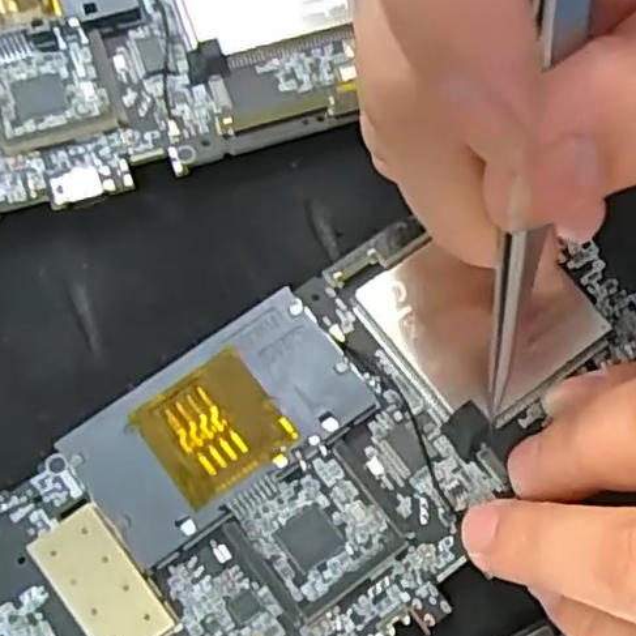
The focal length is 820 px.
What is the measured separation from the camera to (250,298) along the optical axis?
0.196 metres

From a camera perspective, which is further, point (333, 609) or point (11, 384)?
point (11, 384)

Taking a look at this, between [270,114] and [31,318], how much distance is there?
0.072m

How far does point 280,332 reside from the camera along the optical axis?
6.97 inches

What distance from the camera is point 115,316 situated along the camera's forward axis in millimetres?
196

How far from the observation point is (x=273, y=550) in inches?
6.42

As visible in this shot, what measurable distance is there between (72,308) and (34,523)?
0.166 ft

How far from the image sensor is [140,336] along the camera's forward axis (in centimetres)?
19.4

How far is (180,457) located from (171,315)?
0.039 meters

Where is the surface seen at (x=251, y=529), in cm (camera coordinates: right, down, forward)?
(-1.3, 4.3, 16.5)

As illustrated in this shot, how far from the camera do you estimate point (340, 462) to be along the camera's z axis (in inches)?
6.64

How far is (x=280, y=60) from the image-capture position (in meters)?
0.212

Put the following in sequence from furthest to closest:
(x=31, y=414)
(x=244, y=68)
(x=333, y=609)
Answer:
(x=244, y=68) > (x=31, y=414) > (x=333, y=609)

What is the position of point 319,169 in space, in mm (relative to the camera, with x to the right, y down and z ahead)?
(1, -35, 207)

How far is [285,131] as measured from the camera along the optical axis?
0.672 feet

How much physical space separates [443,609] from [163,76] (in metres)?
0.139

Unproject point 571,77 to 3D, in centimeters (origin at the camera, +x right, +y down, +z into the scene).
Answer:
(3.6, -3.4, 12.0)

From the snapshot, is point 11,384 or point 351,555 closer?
point 351,555

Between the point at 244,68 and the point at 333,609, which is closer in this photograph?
the point at 333,609

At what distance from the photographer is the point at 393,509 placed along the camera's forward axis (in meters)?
0.164

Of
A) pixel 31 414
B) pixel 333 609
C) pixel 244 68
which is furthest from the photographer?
pixel 244 68

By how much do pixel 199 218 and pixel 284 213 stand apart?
20mm

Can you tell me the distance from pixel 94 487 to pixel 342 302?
0.208 feet
